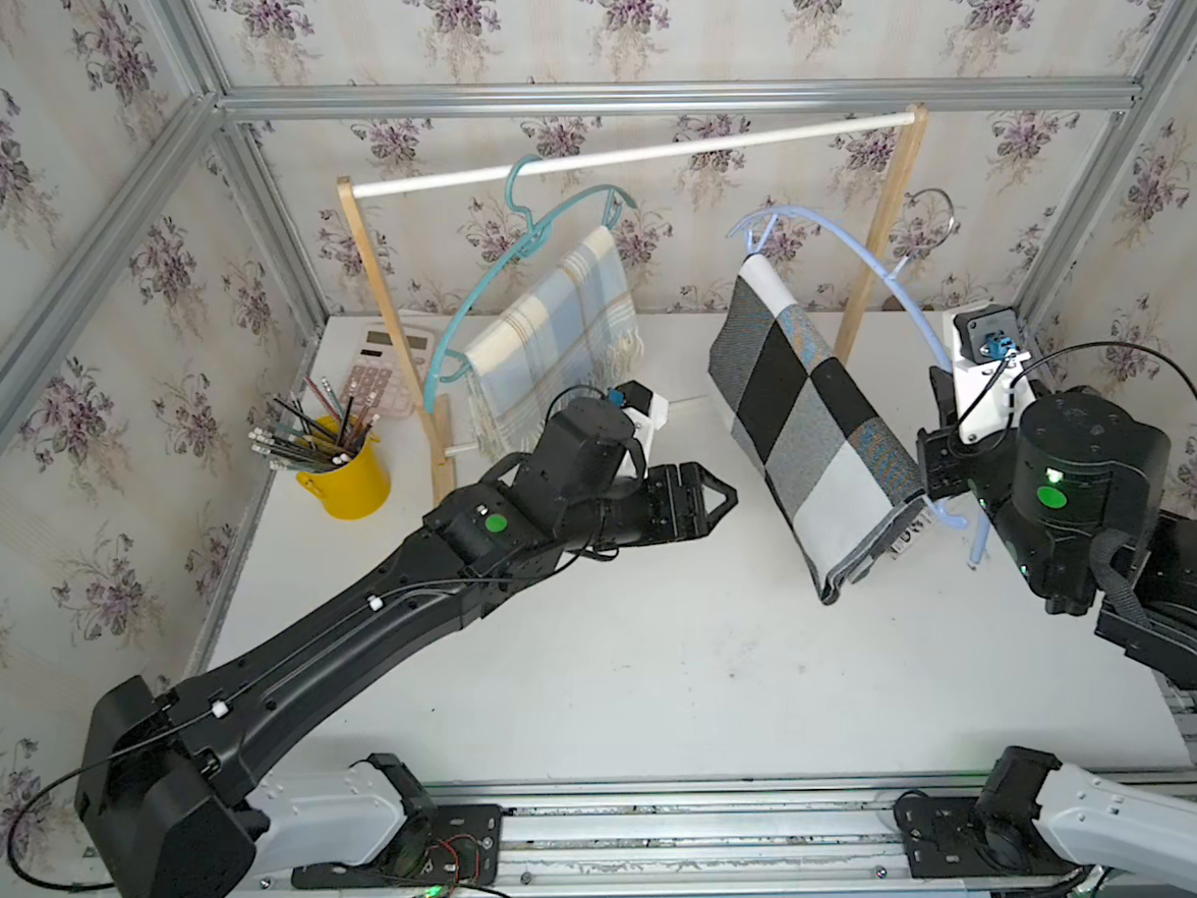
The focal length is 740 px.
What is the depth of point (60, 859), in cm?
72.7
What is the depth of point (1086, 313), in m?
1.13
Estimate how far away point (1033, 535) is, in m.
0.44
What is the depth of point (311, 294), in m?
1.21
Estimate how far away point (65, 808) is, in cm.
73.4
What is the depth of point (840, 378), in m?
0.69
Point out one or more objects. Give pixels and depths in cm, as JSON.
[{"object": "teal plastic hanger", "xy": [457, 371], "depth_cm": 80.4}, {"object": "yellow pen cup", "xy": [358, 489], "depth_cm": 92.3}]
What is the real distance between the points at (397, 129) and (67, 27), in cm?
37.0
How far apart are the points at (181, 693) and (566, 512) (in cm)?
25.5
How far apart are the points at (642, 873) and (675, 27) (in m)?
0.95
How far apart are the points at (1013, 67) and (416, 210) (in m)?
0.85
